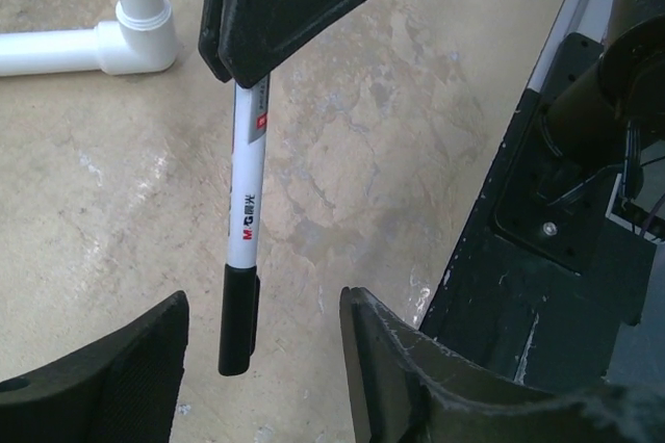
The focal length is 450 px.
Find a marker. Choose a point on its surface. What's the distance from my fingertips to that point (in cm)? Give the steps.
Where the fingertips would meet: pixel (272, 296), depth ≈ 14.8 cm
Marker: pixel (241, 288), depth ≈ 14.7 cm
Ahead = object depth - fingertip depth = 14.7 - 14.8 = -0.1 cm
Right of the fingertips ≈ -1.0 cm
Down from the fingertips ≈ -0.3 cm
Distance = √(ahead² + right² + down²) = √((-0.1)² + (-1.0)² + (-0.3)²) = 1.0 cm
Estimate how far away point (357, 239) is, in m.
0.289
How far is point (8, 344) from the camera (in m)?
0.242
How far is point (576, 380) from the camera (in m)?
0.266
